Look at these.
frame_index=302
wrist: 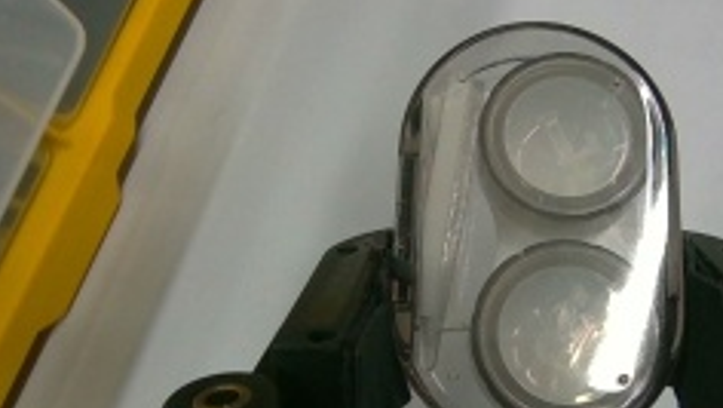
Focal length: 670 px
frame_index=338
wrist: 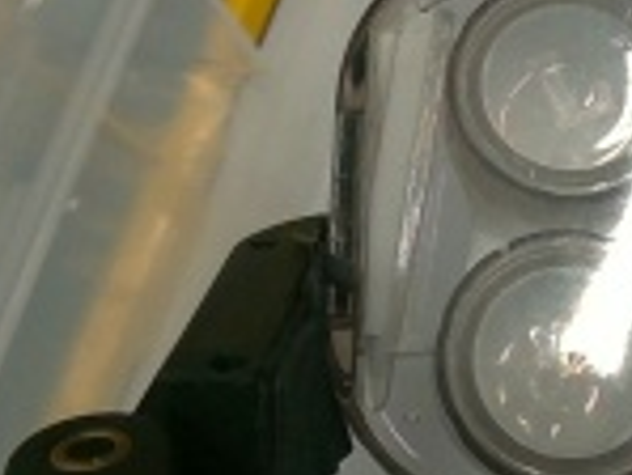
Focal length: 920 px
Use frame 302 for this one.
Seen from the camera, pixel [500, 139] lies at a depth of 9cm.
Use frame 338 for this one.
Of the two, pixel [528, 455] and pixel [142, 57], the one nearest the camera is pixel [528, 455].
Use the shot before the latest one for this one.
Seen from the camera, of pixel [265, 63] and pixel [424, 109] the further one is pixel [265, 63].
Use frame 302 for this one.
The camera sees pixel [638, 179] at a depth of 9cm.
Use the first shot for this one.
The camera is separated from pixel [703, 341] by 8cm.
